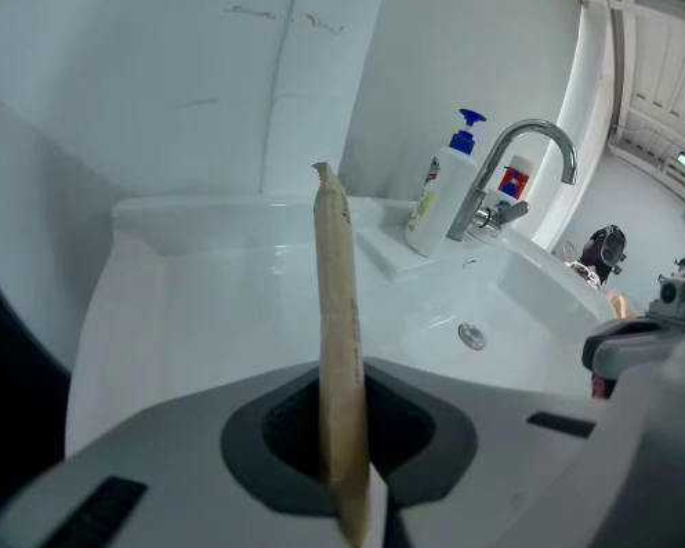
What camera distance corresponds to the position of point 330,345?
8.9 centimetres

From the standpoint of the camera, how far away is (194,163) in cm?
16.3

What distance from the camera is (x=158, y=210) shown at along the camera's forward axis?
154 millimetres

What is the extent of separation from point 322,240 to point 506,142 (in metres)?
0.375

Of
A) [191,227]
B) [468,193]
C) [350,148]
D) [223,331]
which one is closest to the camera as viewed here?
[223,331]

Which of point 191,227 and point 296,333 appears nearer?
point 296,333

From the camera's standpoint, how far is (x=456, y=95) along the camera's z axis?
37.5 cm

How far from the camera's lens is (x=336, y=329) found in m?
0.092

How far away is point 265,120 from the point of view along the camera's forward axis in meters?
0.168

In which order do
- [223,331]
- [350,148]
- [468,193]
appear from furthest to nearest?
[350,148], [468,193], [223,331]

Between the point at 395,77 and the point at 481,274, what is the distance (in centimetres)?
46.2

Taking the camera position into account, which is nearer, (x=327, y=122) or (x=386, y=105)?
(x=327, y=122)

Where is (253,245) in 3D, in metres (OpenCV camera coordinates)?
(-0.099, -0.031, 0.219)

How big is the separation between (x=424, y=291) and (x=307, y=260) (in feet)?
0.616

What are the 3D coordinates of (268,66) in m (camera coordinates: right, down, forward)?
(-0.069, -0.191, 0.134)

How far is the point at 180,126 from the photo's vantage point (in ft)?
0.443

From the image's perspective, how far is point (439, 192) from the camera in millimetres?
234

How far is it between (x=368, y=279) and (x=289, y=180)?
147 millimetres

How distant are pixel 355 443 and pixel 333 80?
290 mm

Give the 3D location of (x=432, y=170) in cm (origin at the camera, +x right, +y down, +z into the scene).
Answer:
(11.8, -13.3, 23.8)

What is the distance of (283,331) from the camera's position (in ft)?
0.506

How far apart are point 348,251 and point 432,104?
1.661 ft

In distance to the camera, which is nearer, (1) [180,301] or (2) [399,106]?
(1) [180,301]
